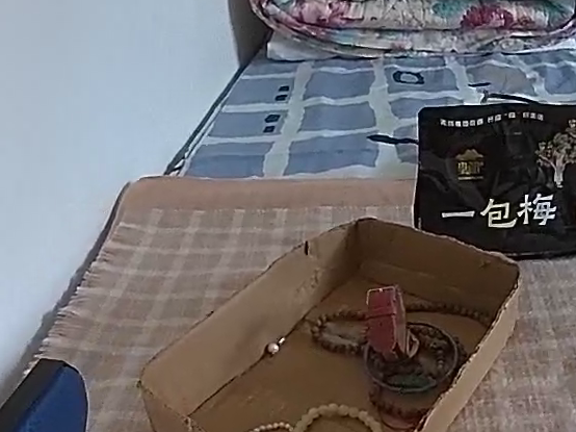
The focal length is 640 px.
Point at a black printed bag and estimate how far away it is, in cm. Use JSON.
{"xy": [526, 181], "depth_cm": 58.1}
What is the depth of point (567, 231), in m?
0.590
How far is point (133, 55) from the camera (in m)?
0.787
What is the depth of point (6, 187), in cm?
50.0
